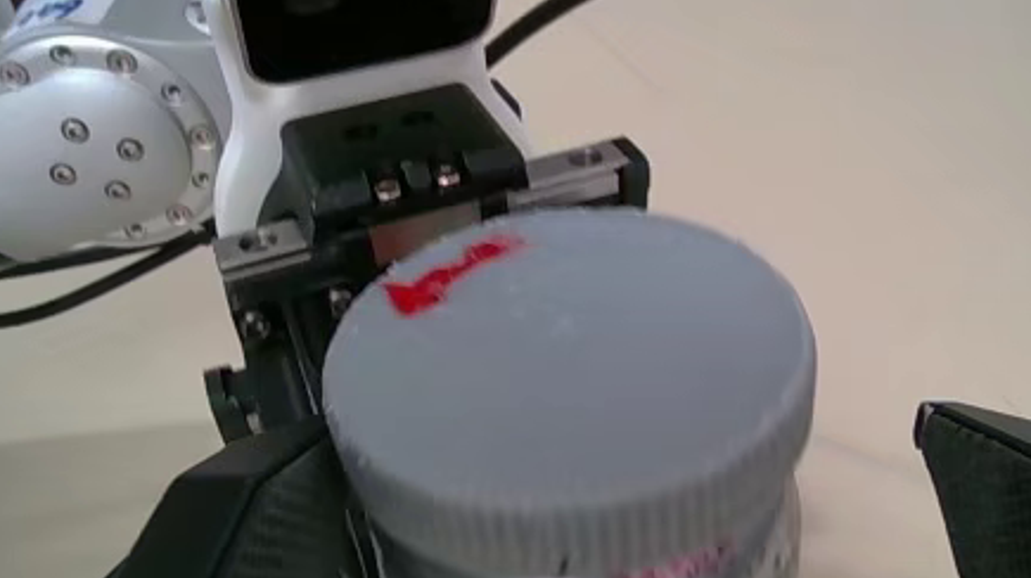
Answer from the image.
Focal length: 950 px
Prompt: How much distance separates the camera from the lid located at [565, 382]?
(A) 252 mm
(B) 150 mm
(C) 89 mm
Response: (C) 89 mm

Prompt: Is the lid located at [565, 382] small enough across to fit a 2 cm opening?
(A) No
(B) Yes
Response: (A) No

